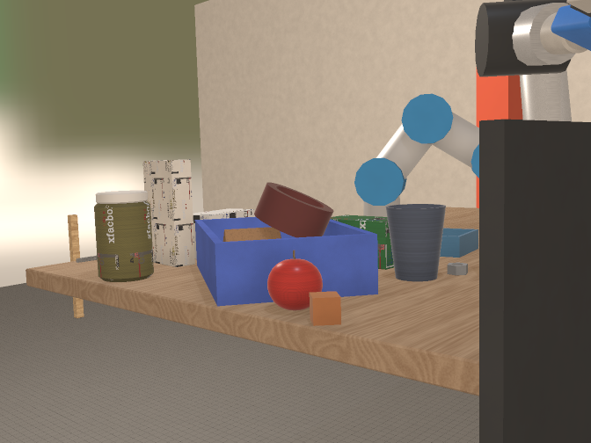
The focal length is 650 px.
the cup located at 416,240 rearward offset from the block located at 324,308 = 201 mm
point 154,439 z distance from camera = 2324 mm
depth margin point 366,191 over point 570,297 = 712 mm
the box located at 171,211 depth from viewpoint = 1033 mm
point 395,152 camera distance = 1337 mm
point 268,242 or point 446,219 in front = point 268,242
